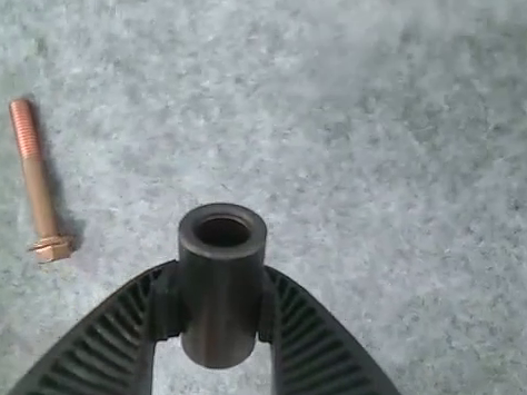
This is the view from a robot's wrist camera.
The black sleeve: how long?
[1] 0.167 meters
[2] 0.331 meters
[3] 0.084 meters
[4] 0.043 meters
[4]

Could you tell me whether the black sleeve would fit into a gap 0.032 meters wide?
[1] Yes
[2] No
[1]

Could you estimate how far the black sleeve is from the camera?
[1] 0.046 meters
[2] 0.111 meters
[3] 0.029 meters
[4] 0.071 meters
[2]

